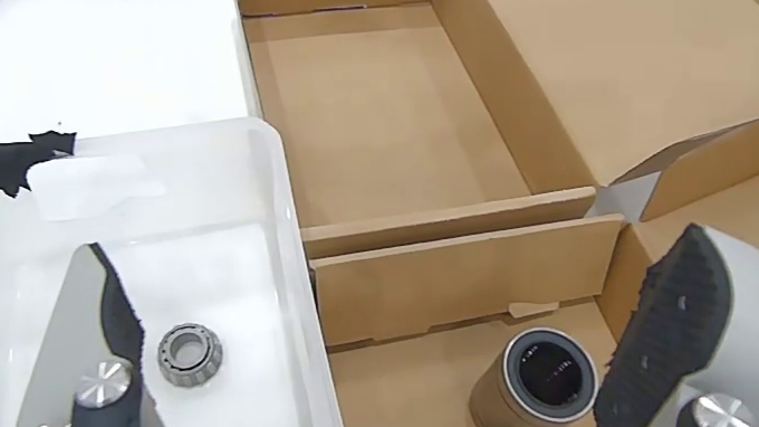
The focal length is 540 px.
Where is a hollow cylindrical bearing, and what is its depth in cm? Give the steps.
Position in the image: (189, 353)
Endpoints: (157, 355), (222, 355)
Apparent size = 222 − 157 = 65 px
Physical size ≈ 3.8 cm
Depth = focal length × physical size ÷ apparent size = 540 × 3.8 ÷ 65 = 31.6 cm
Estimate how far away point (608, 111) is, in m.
0.386
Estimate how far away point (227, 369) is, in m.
0.336
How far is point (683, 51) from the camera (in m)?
0.406
